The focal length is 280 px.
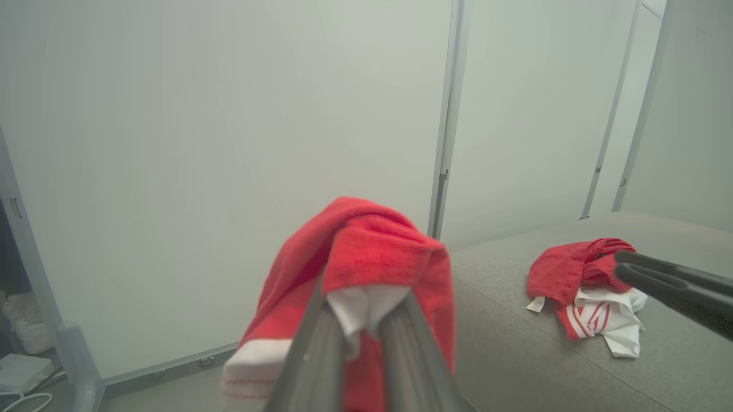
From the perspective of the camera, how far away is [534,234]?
78.5 centimetres

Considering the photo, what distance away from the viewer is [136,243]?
56.6 centimetres

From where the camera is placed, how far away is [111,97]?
0.480 meters

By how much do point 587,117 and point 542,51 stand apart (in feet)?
1.548

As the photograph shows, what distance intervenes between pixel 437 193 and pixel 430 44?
450mm

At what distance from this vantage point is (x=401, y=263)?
80 mm

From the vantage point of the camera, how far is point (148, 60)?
1.607 feet

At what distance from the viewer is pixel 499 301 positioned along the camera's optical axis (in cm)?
52.4

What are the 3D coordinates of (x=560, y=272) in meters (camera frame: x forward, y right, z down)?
(0.458, 0.324, 0.088)

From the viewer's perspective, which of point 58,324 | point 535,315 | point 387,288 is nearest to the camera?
point 387,288

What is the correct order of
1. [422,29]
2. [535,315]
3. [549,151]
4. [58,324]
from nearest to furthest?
[535,315] → [58,324] → [422,29] → [549,151]

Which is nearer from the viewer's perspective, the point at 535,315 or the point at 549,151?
the point at 535,315

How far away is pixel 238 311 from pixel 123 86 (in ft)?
1.802

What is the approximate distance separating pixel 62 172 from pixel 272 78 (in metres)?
0.431

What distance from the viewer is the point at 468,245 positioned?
113.3cm

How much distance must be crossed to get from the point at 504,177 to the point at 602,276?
73.2 cm

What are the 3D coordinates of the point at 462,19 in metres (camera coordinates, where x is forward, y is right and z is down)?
(0.774, 0.273, -0.568)

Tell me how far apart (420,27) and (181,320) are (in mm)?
966

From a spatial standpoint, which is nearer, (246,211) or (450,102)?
(246,211)

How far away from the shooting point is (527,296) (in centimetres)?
51.0

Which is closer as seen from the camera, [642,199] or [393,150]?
[393,150]

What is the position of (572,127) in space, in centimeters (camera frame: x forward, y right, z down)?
(118.5, 89.3, -40.1)

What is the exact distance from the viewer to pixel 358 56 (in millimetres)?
681
